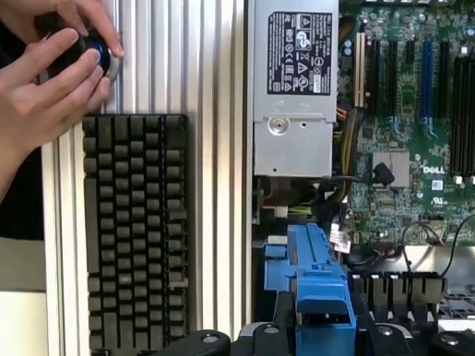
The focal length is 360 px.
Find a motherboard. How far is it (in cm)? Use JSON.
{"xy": [469, 87], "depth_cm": 43.2}
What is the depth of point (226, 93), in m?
0.453
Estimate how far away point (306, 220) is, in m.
0.387
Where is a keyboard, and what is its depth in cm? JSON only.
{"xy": [135, 152], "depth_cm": 42.2}
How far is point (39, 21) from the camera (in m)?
0.395
